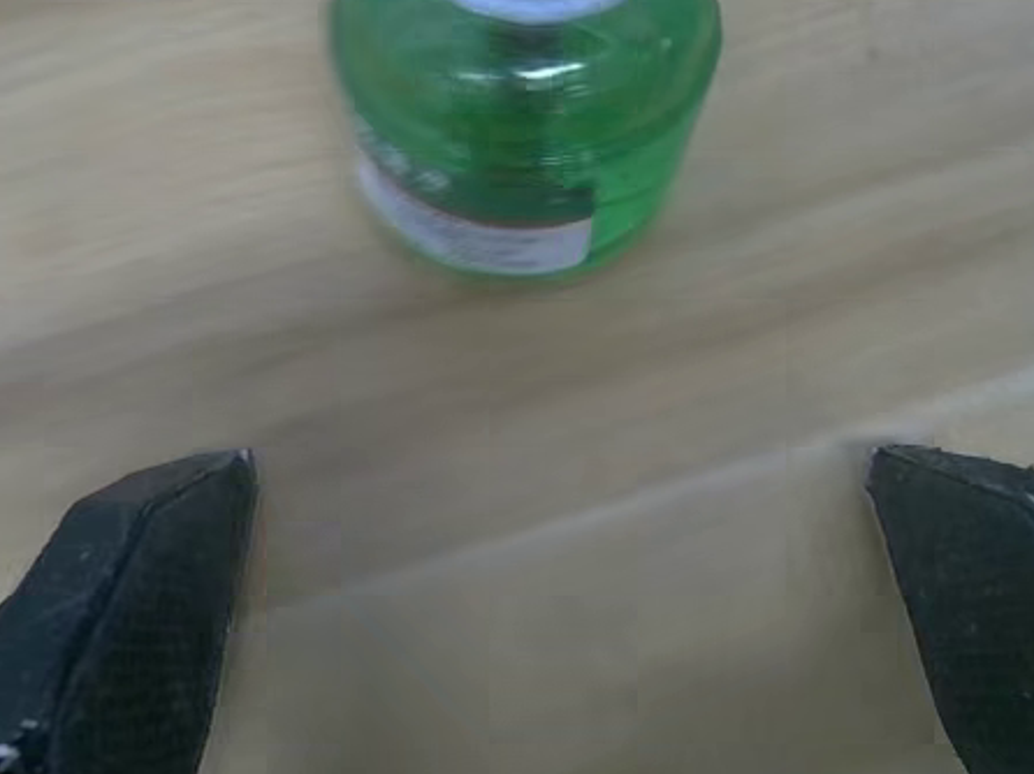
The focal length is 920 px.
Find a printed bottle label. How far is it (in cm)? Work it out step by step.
Position in the image: (471, 246)
Edges: (368, 197), (583, 261)
Size in pixels = √((583 - 368)² + (261 - 197)²) = 224 px
True size ≈ 2.7 cm
Depth = focal length · true size / size in pixels = 920 · 2.7 / 224 = 11.1 cm
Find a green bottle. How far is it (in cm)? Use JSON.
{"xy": [527, 15], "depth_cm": 8.1}
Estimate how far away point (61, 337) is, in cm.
11.3
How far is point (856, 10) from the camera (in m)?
0.13
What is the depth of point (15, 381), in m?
0.11
